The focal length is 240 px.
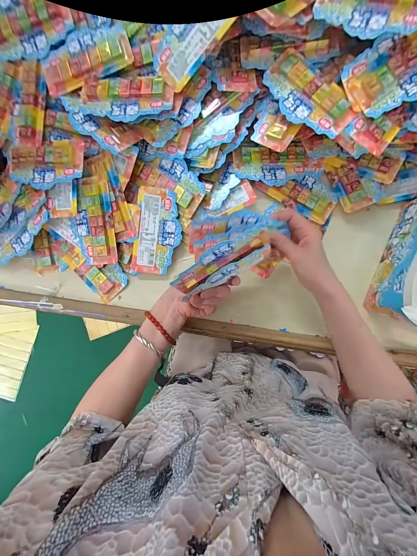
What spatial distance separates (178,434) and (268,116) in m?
0.459

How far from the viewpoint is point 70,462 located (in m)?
0.238

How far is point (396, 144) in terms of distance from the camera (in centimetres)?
40.6

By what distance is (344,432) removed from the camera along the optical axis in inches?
9.09

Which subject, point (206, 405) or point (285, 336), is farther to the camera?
point (285, 336)

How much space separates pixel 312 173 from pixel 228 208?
0.171 metres

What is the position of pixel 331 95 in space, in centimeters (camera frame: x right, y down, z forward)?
(17.9, -26.5, 35.1)

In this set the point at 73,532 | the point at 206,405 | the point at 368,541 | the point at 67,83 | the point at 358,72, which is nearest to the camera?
the point at 368,541

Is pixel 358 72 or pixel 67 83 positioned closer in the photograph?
pixel 358 72

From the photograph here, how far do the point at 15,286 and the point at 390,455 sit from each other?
606 mm

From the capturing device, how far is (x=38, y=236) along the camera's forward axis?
0.427 metres

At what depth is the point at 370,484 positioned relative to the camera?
0.589 feet

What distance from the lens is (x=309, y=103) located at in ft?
1.182

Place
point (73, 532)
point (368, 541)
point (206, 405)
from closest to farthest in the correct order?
1. point (368, 541)
2. point (73, 532)
3. point (206, 405)

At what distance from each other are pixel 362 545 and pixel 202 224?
0.319 m

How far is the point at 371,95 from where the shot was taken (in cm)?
33.5

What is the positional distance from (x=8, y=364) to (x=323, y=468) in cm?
131.8

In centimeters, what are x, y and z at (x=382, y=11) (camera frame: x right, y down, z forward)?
(21.6, -33.2, 30.1)

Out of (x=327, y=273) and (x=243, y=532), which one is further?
(x=327, y=273)

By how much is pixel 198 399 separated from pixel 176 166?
362mm

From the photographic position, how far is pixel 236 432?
22.8 cm

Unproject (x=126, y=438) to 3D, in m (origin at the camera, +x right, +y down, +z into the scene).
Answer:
(-0.084, 0.165, 0.249)

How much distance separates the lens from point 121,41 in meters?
0.369
